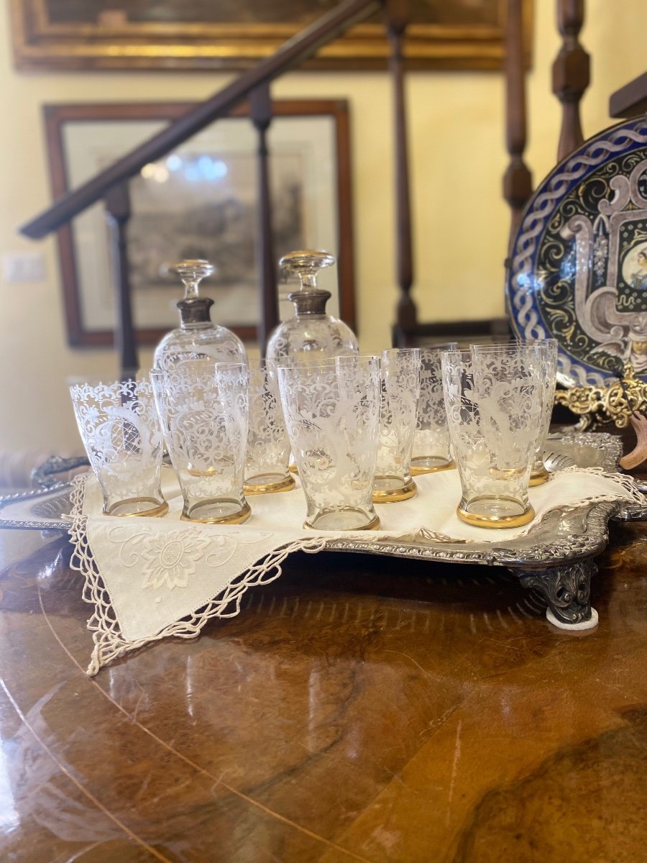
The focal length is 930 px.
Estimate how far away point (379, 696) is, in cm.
65.7
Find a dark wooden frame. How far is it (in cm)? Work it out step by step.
Pixel: (170, 115)
Opposite edges: (56, 198), (349, 185)
Apparent span = sqrt((349 - 56)^2 + (198 - 185)^2) = 293 px
True span ≈ 61.5 cm
Distance = focal length * true span / apparent span = 930 * 61.5 / 293 = 195.2 cm
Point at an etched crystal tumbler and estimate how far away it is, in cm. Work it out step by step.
Pixel: (492, 432)
Opposite edges: (489, 353), (499, 527)
Apparent span = sqrt((499 - 489)^2 + (527 - 353)^2) = 174 px
True span ≈ 14.7 cm
Distance = focal length * true span / apparent span = 930 * 14.7 / 174 = 78.6 cm
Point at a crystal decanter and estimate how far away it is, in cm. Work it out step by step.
Pixel: (310, 316)
Opposite edges: (307, 251), (310, 362)
Apparent span = sqrt((310 - 307)^2 + (362 - 251)^2) = 111 px
True span ≈ 11.6 cm
Distance = focal length * true span / apparent span = 930 * 11.6 / 111 = 97.2 cm
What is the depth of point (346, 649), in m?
0.698
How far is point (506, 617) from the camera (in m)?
0.723
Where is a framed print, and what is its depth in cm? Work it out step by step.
Pixel: (202, 211)
Opposite edges: (60, 232), (349, 188)
Apparent span = sqrt((349 - 60)^2 + (232 - 188)^2) = 292 px
True span ≈ 62.8 cm
Distance = focal length * true span / apparent span = 930 * 62.8 / 292 = 200.0 cm
